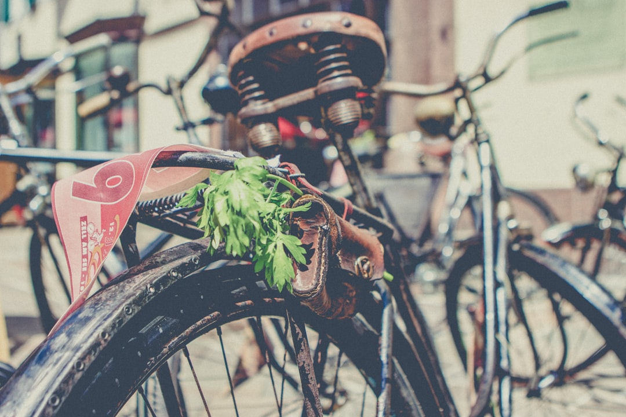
### Longest side of the handlebar grip @ (105, 101) — how long in centimetres?
about 11.0 cm

### Not the length, the width: how wide is the handlebar grip @ (105, 101) in centimetres?
about 2.9 cm

### For this image, determine the depth of the handlebar grip @ (105, 101). I need it in centimetres.
about 97.2 cm

